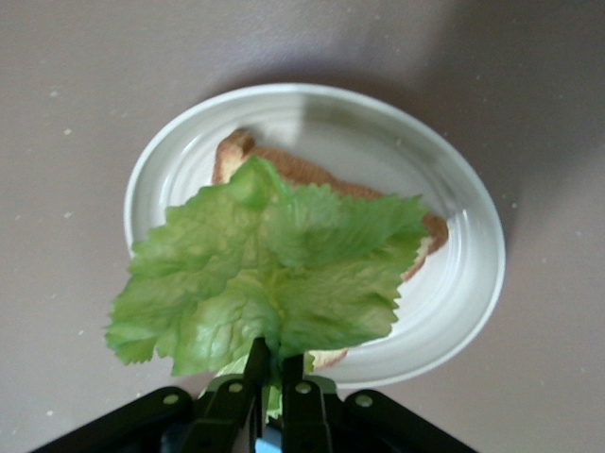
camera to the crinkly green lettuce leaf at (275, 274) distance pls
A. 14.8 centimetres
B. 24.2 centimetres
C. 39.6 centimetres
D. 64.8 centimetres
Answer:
A
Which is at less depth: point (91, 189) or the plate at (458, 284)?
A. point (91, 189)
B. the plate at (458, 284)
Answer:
B
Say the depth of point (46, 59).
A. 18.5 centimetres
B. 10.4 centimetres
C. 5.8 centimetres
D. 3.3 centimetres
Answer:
A
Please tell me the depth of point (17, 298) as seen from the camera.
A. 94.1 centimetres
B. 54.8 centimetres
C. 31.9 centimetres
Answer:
C
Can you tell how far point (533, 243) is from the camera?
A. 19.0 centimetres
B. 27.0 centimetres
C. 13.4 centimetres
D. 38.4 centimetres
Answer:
A
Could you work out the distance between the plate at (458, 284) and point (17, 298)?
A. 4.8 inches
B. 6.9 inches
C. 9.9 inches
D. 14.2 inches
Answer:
D
